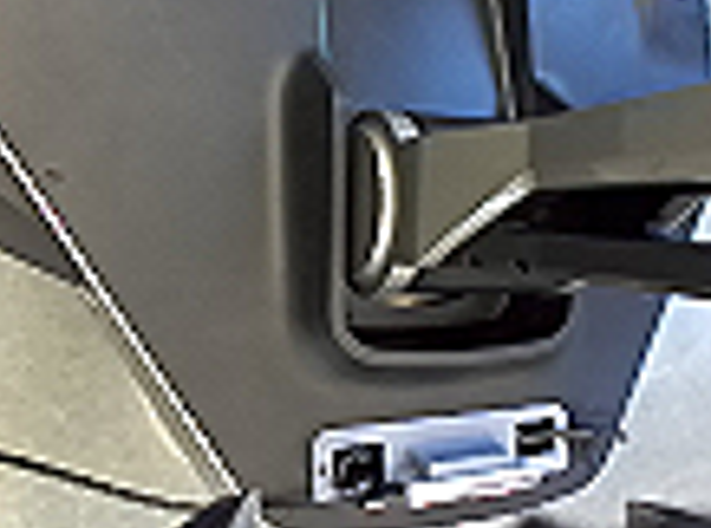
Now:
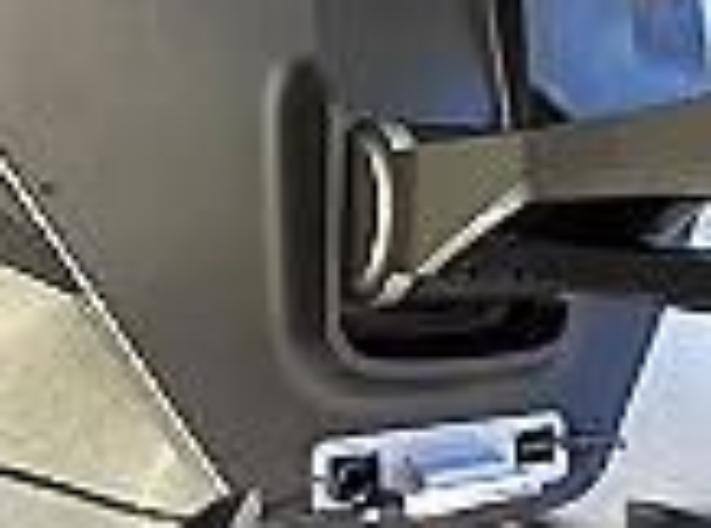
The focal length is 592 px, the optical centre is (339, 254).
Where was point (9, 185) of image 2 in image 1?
[16, 177]
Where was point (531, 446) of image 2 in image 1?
[531, 439]
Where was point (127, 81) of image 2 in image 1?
[132, 71]
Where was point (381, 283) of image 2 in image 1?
[382, 276]
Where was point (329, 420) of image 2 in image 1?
[332, 413]
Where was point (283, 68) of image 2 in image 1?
[289, 61]
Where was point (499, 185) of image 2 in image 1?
[505, 173]
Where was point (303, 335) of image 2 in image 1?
[308, 328]
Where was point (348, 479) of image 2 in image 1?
[349, 472]
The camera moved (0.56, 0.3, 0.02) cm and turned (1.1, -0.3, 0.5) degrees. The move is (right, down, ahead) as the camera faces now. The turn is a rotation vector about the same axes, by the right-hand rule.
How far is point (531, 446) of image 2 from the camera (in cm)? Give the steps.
Match in image 1: (531, 439)
Lens distortion: small
Corrected for the turn = (531, 439) rotated by (-1.1, 0.3, -0.5) degrees = (537, 450)
Disparity in x = 537 - 531 = 6 px, too small to triangulate
Depth ≈ 48.1 cm
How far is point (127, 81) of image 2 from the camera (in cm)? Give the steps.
Match in image 1: (132, 71)
Lens distortion: small
Corrected for the turn = (132, 71) rotated by (-1.1, 0.3, -0.5) degrees = (135, 85)
Disparity in x = 135 - 127 = 8 px, too small to triangulate
Depth ≈ 38.8 cm
